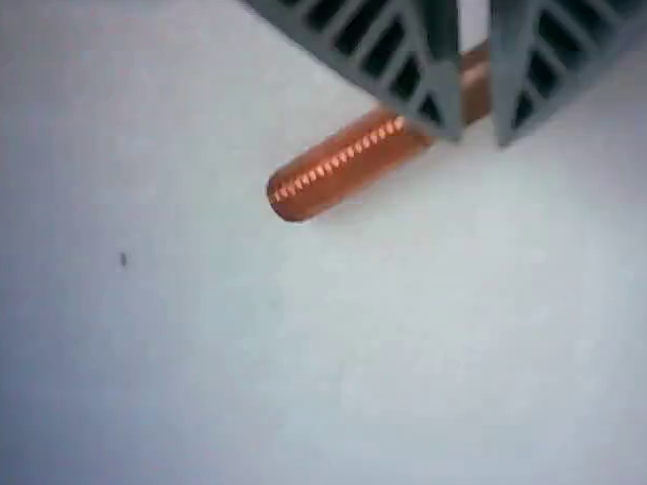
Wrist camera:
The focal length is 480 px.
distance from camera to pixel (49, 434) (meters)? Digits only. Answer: 0.144
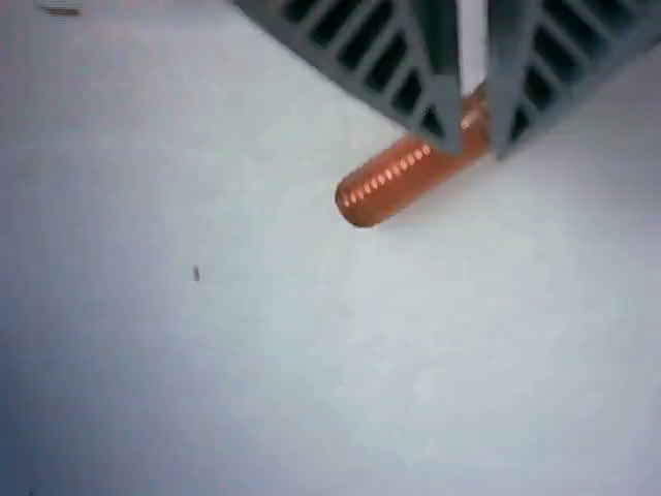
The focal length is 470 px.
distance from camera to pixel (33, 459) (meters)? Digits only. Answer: 0.143
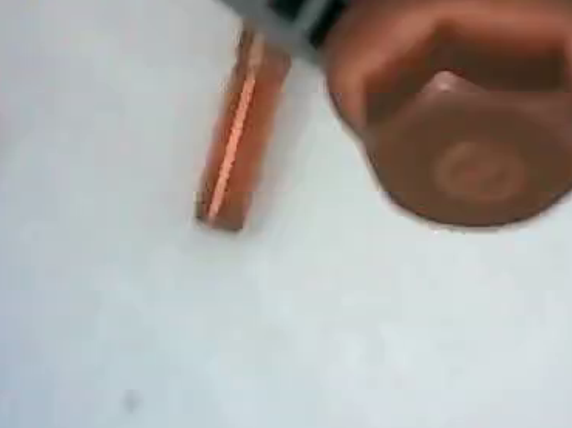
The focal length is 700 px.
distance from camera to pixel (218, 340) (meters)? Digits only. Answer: 0.277
